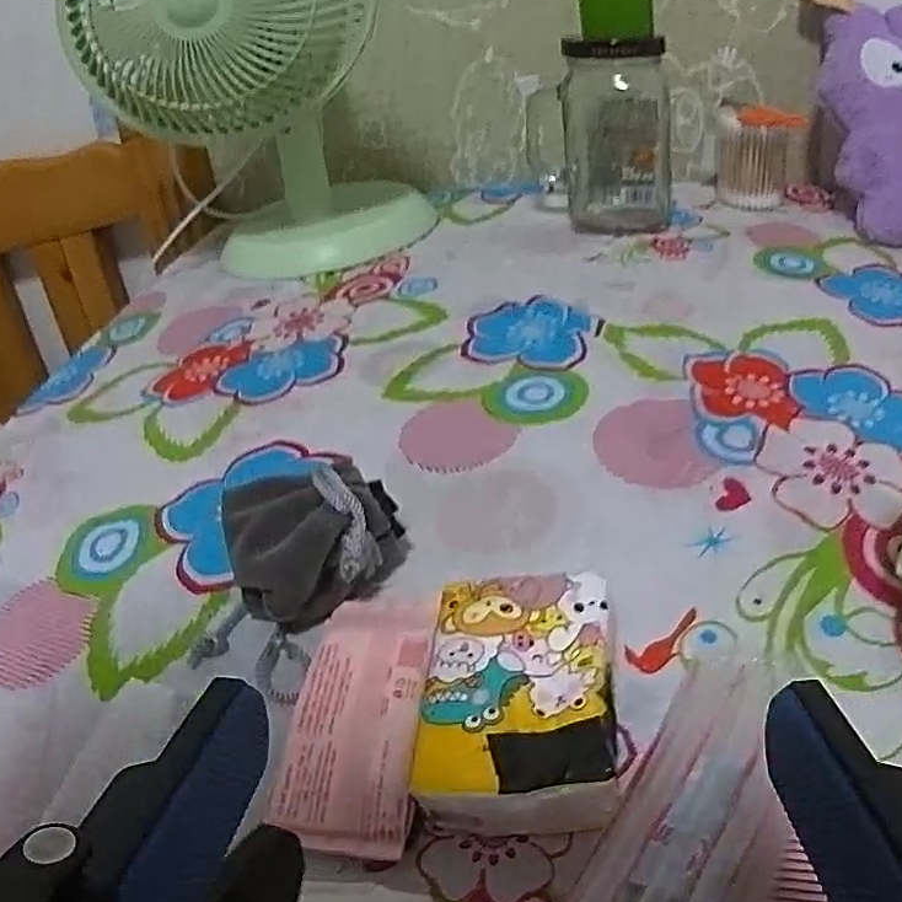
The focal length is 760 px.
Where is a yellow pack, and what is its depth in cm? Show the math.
Location: (522, 705)
Edges: (422, 702), (612, 702)
Size in the image = 612 − 422 = 190 px
Actual size ≈ 5.0 cm
Depth = focal length × actual size ÷ size in the image = 760 × 5.0 ÷ 190 = 20.0 cm
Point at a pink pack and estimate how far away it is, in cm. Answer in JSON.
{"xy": [356, 718], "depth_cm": 20.6}
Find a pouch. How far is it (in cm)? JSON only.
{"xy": [301, 552], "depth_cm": 23.4}
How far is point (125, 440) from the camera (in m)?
0.354
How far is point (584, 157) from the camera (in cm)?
47.6
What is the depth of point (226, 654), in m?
0.241
